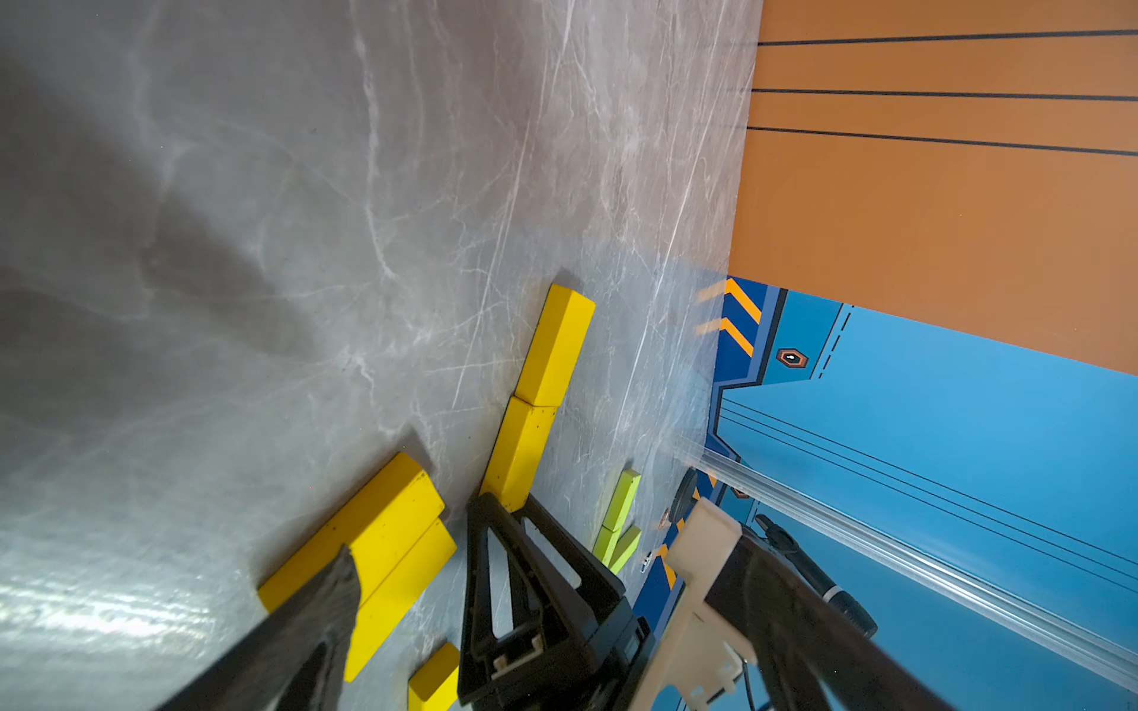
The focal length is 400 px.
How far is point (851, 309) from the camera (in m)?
0.51
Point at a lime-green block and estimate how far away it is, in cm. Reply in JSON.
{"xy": [630, 480], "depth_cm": 43.2}
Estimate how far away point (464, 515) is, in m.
0.21
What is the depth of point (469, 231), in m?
0.15
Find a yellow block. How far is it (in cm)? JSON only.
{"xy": [563, 324], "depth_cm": 20.8}
